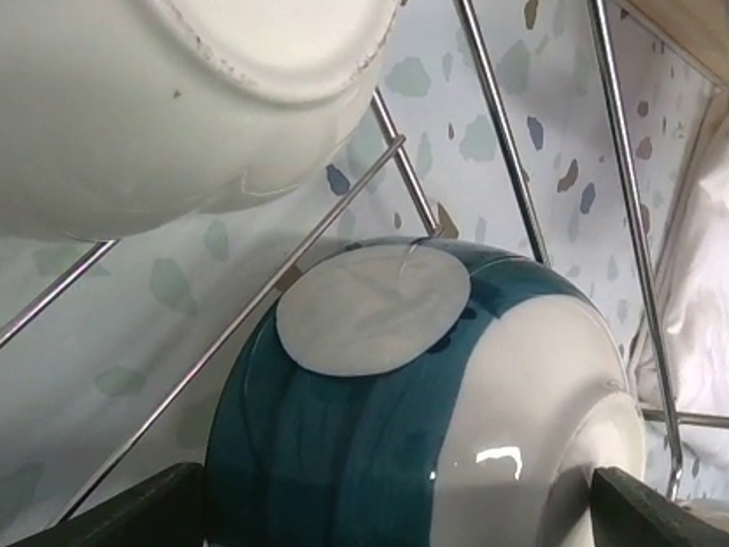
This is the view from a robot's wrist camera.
<question>How far left or right should I steer the arm to line up with the small white bowl at pixel (92,90) (millimeters)?</question>
<answer>left 34</answer>
<question>Tell me the sideways distance I'd have to cover to line up with the blue patterned bowl at pixel (426,404). (Unit: millimeters)</question>
<answer>right 7</answer>
